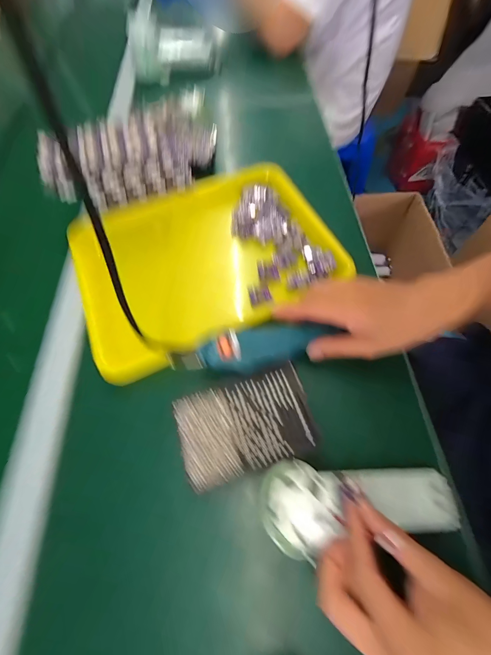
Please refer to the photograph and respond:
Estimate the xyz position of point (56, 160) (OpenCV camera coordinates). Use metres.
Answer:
(-0.236, -0.209, 0.341)

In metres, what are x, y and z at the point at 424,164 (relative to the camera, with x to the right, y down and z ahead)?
(0.818, -0.744, 1.250)

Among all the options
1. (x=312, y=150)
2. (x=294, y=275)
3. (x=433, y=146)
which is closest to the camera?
(x=294, y=275)

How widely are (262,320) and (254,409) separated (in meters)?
0.099

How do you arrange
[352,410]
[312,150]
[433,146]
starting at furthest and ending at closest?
[433,146], [312,150], [352,410]

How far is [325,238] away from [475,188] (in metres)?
1.092

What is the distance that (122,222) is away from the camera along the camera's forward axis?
405mm

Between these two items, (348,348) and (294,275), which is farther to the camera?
(294,275)

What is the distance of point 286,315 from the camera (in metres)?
0.305

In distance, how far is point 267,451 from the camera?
0.274 meters

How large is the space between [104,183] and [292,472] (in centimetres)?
42.1

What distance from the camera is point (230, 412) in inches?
11.41

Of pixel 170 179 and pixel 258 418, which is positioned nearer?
pixel 258 418

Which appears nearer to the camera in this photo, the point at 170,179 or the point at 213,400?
the point at 213,400

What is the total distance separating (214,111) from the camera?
61.8 cm

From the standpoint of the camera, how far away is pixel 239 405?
11.55 inches

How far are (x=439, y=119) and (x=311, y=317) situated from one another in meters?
1.429

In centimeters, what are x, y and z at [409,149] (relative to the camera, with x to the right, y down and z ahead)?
(74.0, -80.1, 123.3)

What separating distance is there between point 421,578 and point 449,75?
68.83 inches

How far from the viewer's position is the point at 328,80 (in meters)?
0.739

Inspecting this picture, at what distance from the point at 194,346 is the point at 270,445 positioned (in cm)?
12.8

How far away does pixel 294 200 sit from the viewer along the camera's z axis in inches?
16.29

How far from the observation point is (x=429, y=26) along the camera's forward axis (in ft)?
2.940
